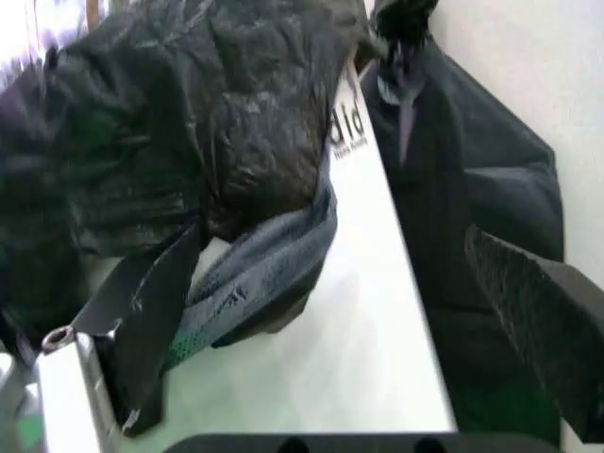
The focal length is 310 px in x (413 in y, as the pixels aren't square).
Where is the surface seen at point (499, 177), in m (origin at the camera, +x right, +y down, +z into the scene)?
(0.211, -0.041, 0.318)

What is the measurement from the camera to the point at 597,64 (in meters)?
0.29

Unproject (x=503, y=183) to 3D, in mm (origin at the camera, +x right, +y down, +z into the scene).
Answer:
(214, -36, 316)

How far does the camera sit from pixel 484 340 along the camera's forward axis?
329 mm

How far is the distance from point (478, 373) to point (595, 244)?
145 mm

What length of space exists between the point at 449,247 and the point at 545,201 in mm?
93

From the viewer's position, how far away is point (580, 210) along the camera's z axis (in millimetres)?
298

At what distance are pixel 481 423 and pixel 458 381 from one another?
0.04 meters

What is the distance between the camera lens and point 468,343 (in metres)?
0.34

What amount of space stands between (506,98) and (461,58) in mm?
59

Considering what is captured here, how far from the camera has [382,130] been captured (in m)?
0.38

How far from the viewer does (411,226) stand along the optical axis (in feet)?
1.21

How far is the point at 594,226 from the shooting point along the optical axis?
0.962 ft

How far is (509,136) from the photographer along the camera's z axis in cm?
31.5

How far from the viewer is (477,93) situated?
1.078 feet

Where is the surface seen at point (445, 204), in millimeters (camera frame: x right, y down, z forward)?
(168, -22, 346)

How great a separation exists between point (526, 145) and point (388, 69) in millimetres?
160

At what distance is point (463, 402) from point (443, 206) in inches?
6.55
